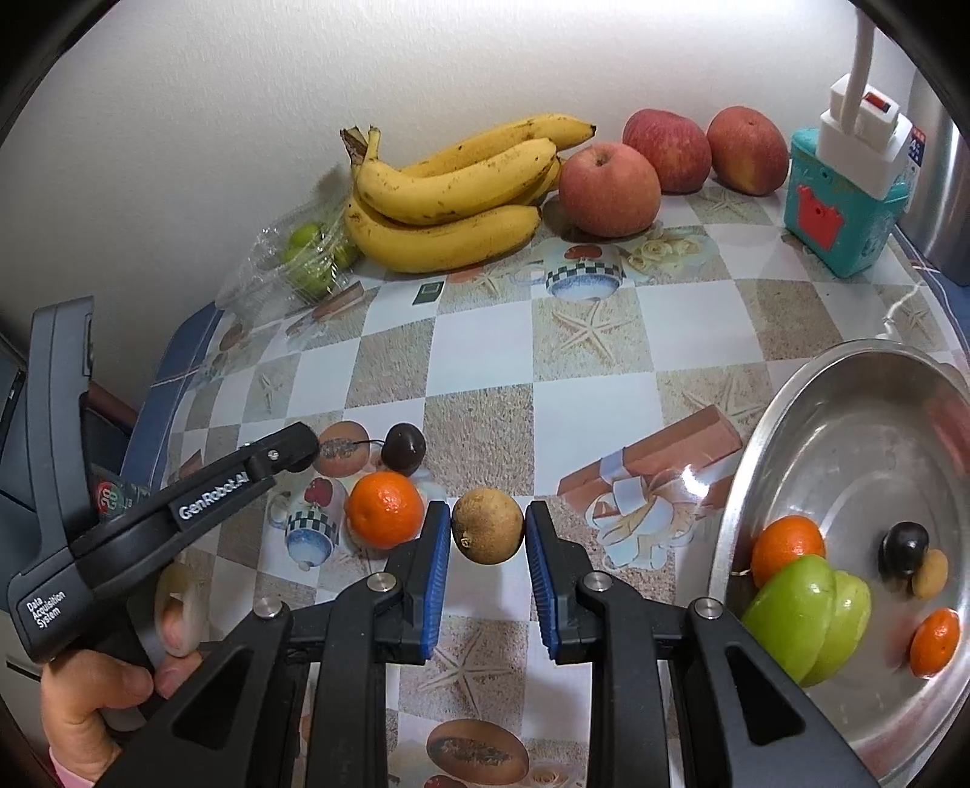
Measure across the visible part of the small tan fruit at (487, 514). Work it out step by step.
Actual size ≈ 2.6 cm
Endpoints: (487, 487), (487, 564)
Apparent size = 564 - 487 = 77 px
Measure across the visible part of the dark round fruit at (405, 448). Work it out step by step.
Actual size ≈ 2.4 cm
Endpoints: (384, 440), (424, 456)
Apparent size = √((424 - 384)² + (456 - 440)²) = 43 px
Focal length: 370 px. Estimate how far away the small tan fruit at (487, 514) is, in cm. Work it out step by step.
Depth = focal length × actual size / apparent size = 370 × 2.6 / 77 = 12.5 cm
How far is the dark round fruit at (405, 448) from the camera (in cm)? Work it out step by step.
Depth = focal length × actual size / apparent size = 370 × 2.4 / 43 = 20.7 cm
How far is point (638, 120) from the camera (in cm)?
20.7
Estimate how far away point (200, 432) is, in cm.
31.9
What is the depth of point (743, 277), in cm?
18.2
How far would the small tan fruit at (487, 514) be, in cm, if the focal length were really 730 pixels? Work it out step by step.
Depth = focal length × actual size / apparent size = 730 × 2.6 / 77 = 24.6 cm
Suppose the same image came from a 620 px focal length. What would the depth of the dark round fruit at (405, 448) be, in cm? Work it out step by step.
Depth = focal length × actual size / apparent size = 620 × 2.4 / 43 = 34.6 cm
